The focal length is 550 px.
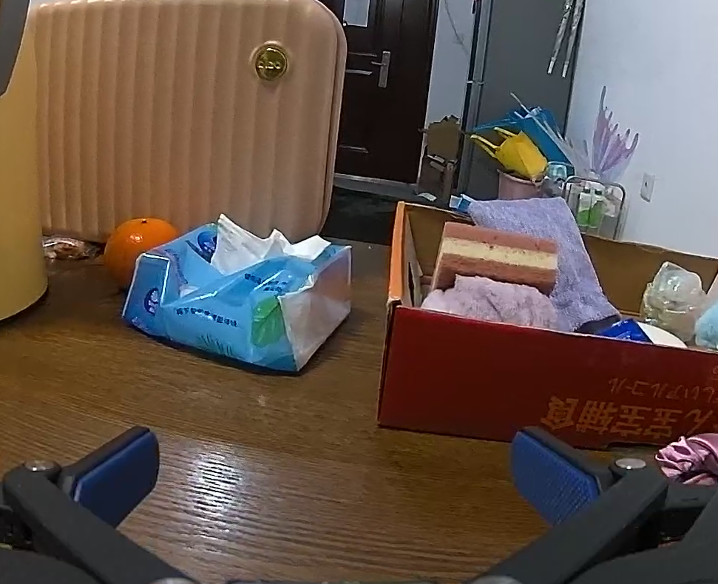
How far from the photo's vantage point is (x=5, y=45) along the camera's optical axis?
0.25 meters

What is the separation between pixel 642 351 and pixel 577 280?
0.15 m

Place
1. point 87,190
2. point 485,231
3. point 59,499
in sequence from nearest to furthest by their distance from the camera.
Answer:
point 59,499
point 485,231
point 87,190

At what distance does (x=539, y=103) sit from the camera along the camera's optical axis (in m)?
2.76

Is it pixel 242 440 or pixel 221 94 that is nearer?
pixel 242 440

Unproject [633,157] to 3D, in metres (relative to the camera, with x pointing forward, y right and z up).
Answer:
(1.829, 1.016, 0.496)

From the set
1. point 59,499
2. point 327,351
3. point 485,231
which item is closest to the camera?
point 59,499

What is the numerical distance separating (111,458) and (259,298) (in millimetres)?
219

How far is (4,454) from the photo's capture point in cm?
21.8

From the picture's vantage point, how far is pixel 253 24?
0.39 m

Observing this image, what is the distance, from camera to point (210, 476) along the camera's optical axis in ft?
0.77

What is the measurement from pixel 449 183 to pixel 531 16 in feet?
4.36

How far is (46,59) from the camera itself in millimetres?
398

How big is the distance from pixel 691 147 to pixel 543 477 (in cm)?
164.9

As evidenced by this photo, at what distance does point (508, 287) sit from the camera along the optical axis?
29.7 centimetres

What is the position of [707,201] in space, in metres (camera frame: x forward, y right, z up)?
(1.284, 0.953, 0.246)

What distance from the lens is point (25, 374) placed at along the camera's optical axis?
282 millimetres

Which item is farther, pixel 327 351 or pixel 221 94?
pixel 221 94

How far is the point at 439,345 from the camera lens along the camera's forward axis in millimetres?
264

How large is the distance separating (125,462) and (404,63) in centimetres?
463.9

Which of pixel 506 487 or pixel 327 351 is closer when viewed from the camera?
pixel 506 487

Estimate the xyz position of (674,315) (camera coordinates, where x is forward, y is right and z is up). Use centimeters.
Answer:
(41.7, 26.9, -2.0)

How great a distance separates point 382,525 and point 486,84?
2879mm
